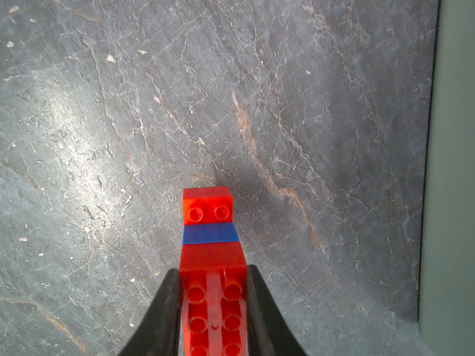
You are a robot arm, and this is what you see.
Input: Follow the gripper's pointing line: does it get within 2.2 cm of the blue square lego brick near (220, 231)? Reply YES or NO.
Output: YES
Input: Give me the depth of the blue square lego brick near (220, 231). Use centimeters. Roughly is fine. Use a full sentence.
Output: The camera sees the blue square lego brick near (220, 231) at a depth of 11 cm.
